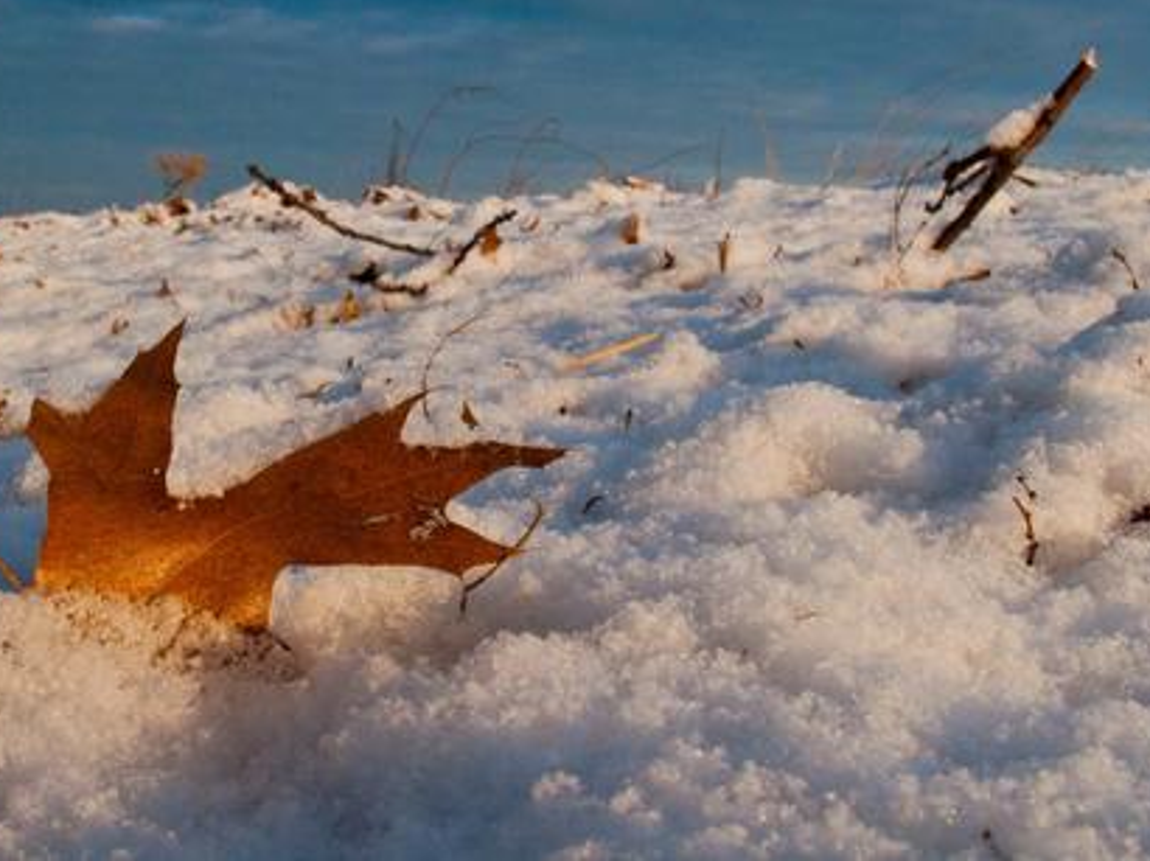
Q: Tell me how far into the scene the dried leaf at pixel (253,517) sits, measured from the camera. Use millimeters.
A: Close to 414 mm.
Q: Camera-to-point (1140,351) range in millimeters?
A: About 513 mm from the camera.
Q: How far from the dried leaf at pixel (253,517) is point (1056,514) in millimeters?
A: My estimate is 175 mm.
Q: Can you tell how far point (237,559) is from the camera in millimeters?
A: Estimated at 413 mm.
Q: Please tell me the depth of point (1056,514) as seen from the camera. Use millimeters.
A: 448 mm.
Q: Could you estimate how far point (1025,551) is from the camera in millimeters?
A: 443 mm from the camera.
